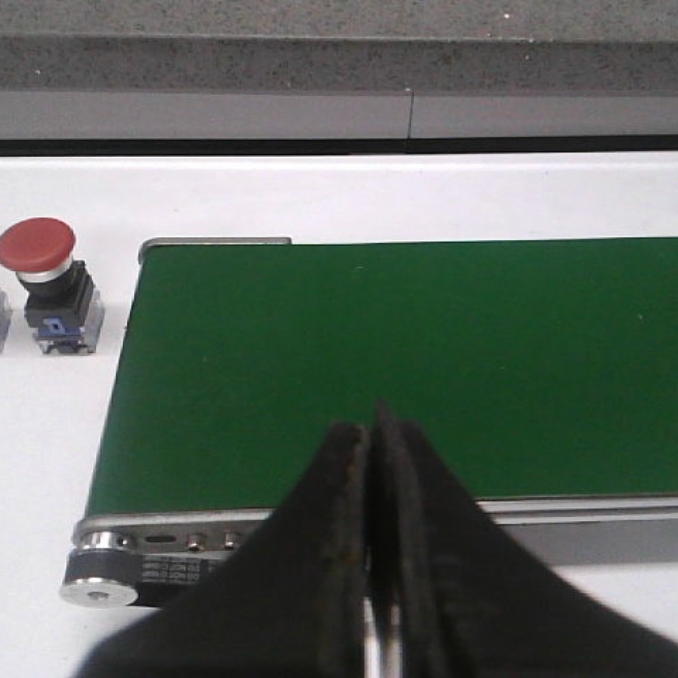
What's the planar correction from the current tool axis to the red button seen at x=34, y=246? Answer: left 0.165 m, then down 0.022 m
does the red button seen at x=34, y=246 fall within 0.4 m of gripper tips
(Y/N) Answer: Y
